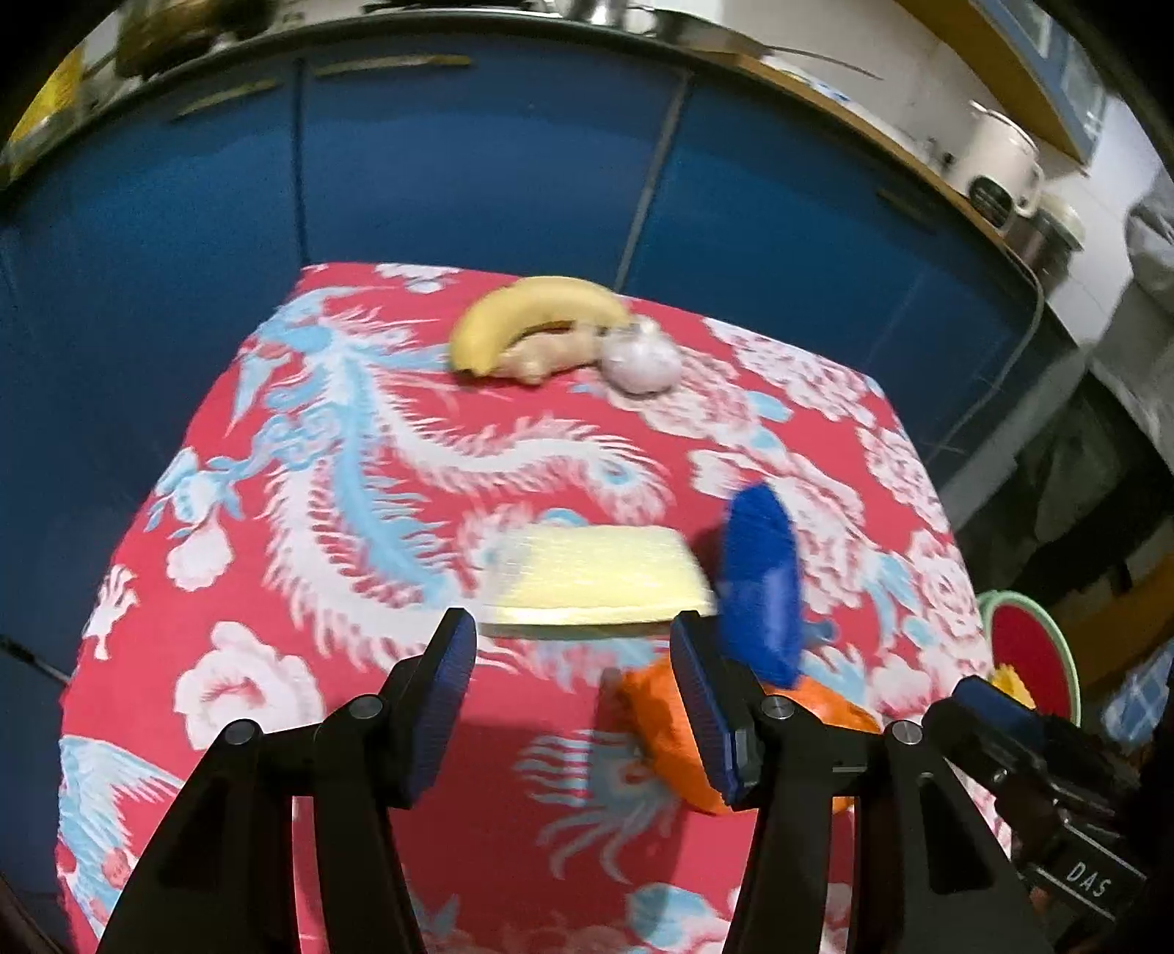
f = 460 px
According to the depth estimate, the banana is twenty-eight centimetres from the camera.
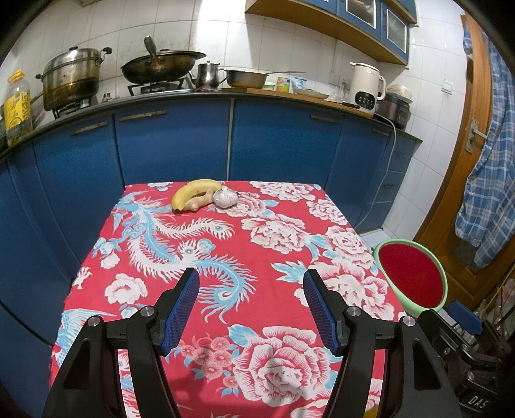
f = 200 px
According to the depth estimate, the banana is forty-five centimetres from the camera.
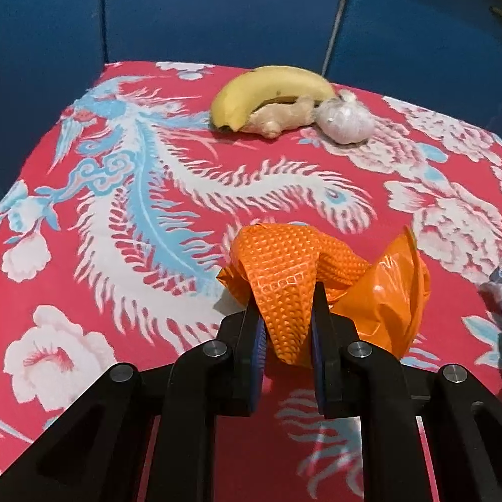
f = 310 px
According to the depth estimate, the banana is twenty-eight centimetres from the camera.
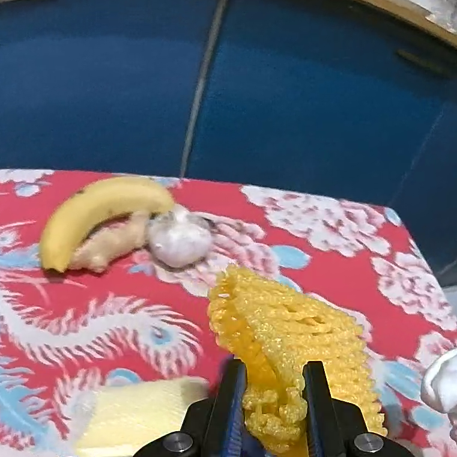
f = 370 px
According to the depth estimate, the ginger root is twenty-eight centimetres from the camera.
